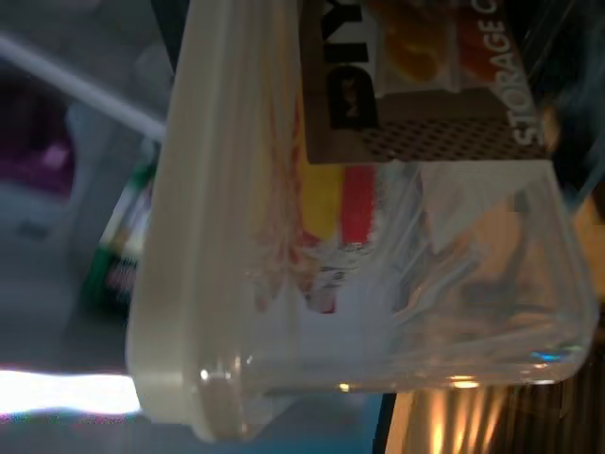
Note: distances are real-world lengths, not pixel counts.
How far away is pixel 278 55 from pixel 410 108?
27 mm

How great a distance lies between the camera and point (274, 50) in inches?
2.78

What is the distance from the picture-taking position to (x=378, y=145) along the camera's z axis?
6.8 centimetres

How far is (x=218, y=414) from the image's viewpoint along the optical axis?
2.01 inches

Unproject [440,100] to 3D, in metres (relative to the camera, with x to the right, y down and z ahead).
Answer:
(0.023, -0.022, 0.063)

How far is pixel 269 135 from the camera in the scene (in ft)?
0.20

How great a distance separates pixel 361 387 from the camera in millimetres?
64

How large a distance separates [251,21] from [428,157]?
0.125 ft

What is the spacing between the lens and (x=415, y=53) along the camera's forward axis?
0.222ft

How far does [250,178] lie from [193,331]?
0.02 metres

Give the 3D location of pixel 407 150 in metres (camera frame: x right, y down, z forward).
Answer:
(0.018, -0.014, 0.064)

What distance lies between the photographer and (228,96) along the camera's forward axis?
0.06 metres

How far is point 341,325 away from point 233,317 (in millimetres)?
19

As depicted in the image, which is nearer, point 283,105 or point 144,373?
point 144,373

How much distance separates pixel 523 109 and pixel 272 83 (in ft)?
0.14

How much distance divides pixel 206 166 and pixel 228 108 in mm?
11

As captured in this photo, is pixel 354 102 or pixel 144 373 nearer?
pixel 144 373

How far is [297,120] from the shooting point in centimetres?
7.0

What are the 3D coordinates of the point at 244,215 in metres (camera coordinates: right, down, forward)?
(-0.008, -0.002, 0.051)

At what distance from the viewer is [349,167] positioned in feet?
0.21
